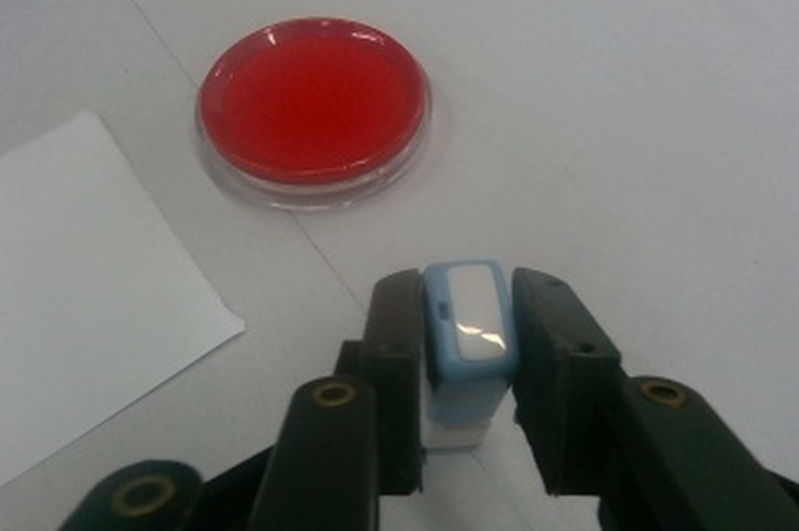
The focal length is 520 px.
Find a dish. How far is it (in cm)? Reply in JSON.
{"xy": [314, 105], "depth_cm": 17.5}
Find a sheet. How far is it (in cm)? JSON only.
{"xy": [27, 309], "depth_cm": 15.1}
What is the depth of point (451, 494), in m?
0.13
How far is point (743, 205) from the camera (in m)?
0.17
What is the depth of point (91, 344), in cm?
14.7
